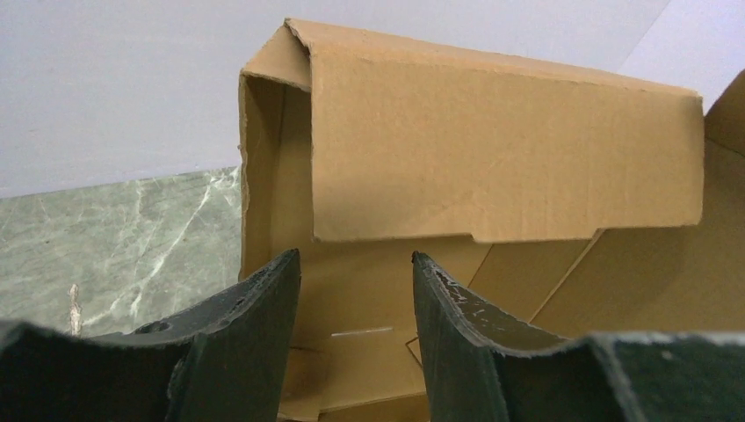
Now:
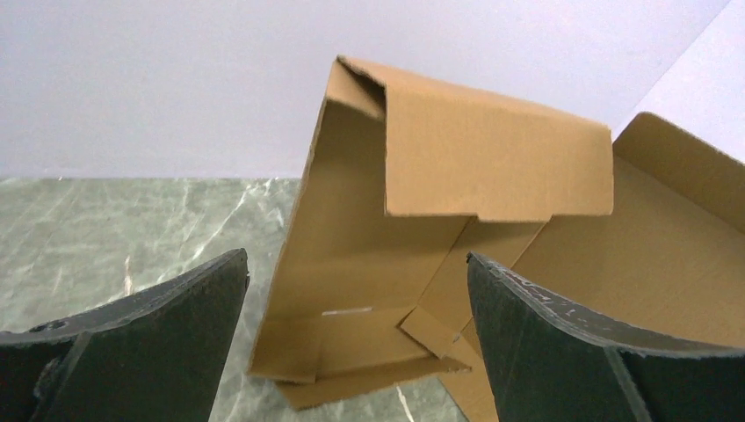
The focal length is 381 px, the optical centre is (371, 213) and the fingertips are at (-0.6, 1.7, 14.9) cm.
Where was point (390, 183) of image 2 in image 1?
[320, 196]
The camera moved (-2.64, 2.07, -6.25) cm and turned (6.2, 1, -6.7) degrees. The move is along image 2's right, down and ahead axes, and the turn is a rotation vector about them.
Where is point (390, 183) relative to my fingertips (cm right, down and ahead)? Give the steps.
In image 1: (320, 196)
Lens distortion: small
Without the rotation = (320, 196) rotated by (-6.2, -1, 6.7) degrees = (313, 231)
Parallax in x = 313 - 390 = -77 px
Pixels from centre = 313 - 371 = -58 px
Depth = (focal length × move right - pixels from centre × move ahead) / parallax = (381 × (-2.64) - (-58) × (-6.25)) / (-77) = (-1005.84 - 362.5) / (-77) = -1368.34 / (-77) = 17.8 cm
Right of the camera = (x - centre x) × depth / focal length = (390 - 371) × 17.8 / 381 = 0.9 cm
Down from the camera = (y - centre y) × depth / focal length = (183 - 213) × 17.8 / 381 = -1.4 cm
From the fingertips = (right, down, depth) - fingertips = (0.9, -1.4, 17.8) - (-0.6, 1.7, 14.9) = (1.5, -3.1, 2.9) cm
Between the fingers? no
